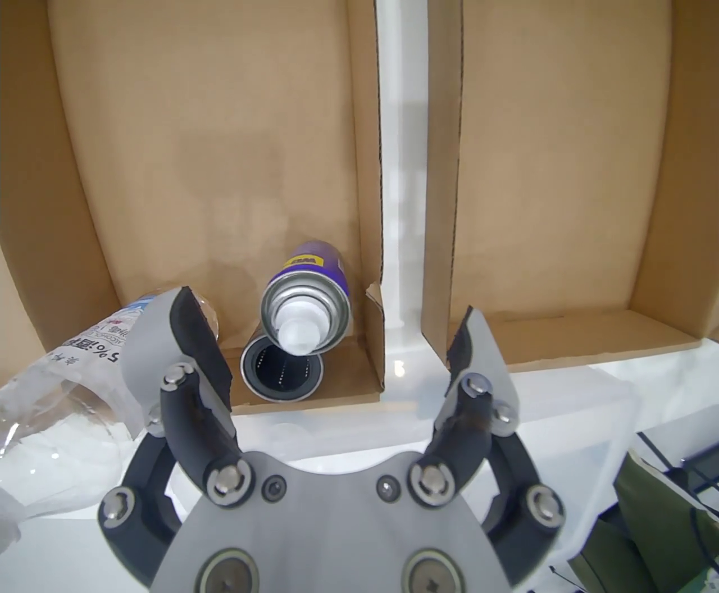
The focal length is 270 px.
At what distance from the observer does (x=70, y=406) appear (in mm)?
100

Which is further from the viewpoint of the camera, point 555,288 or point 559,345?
point 555,288

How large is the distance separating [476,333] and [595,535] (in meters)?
1.185

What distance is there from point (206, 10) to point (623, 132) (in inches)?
12.31

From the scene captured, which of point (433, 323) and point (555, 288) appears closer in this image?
point (433, 323)

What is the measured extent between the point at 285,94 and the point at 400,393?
0.260 metres

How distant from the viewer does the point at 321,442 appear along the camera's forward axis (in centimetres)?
15.5

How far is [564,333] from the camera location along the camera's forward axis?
209 mm

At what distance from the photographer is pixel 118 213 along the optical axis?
19.3cm

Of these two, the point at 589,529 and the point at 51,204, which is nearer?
the point at 51,204

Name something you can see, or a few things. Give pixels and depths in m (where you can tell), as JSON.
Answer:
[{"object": "clear plastic bottle", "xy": [61, 370]}, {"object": "black-and-silver cylindrical bearing", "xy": [280, 373], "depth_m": 0.173}, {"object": "purple spray can", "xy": [308, 299], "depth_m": 0.113}]

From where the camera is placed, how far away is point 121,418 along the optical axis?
0.380 feet

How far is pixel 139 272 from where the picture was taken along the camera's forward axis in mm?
208

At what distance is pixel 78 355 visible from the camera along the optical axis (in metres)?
0.117

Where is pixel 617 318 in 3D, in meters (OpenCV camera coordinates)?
(0.246, 0.017, 0.224)

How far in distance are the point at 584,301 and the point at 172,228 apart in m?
0.355

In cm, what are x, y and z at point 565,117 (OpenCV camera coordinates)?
(16.7, -13.5, 18.5)

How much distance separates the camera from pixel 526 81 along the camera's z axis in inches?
6.95
